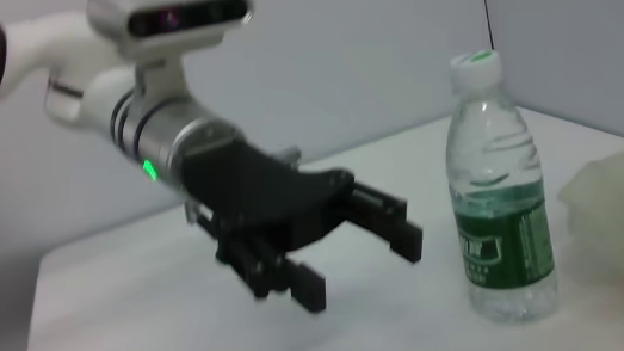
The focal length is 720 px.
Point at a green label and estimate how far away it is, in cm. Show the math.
Location: (506, 248)
Opposite edges: (463, 254), (550, 241)
Size in the image = √((550 - 463)² + (254 - 241)²) = 88 px
True size ≈ 5.6 cm
Distance from the camera = focal length · true size / size in the image = 720 · 5.6 / 88 = 45.8 cm
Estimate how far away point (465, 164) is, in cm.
45.3
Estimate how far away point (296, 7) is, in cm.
85.4
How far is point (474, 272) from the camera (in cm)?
48.3
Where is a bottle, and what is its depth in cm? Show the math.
Location: (493, 158)
Opposite edges: (476, 53), (517, 321)
Size in the image = √((517 - 476)² + (321 - 53)²) = 271 px
True size ≈ 18.0 cm
Distance from the camera = focal length · true size / size in the image = 720 · 18.0 / 271 = 47.8 cm
